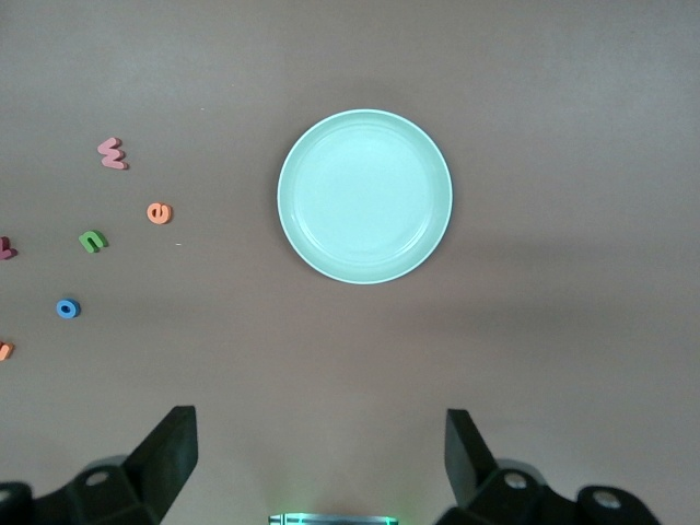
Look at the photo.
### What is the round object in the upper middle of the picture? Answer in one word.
Plate

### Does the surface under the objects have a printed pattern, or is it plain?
The surface is plain, with no printed pattern.

### What distance separates the green plate at pixel <364, 197> from the camera (m)? Digits only.
0.499

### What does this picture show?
A turquoise plate and several small colorful letter-shaped pieces lie on a plain grey-brown surface, with dark gripper parts at the bottom edge.

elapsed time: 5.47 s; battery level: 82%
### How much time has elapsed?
The elapsed time is 5.47 s.

